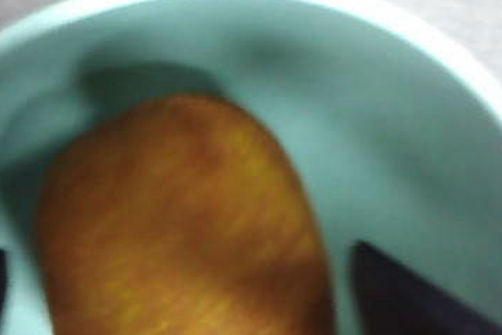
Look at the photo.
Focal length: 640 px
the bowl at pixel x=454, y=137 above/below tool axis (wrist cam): Up: 0.028 meters
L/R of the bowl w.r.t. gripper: Right
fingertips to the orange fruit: 0.021 meters
